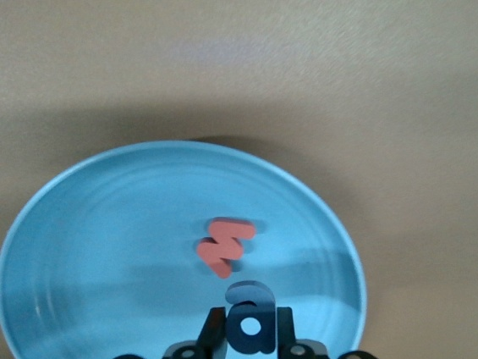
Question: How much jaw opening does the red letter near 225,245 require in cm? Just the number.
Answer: 2.2

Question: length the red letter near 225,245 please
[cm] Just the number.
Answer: 3.1

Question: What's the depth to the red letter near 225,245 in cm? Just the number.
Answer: 17.7

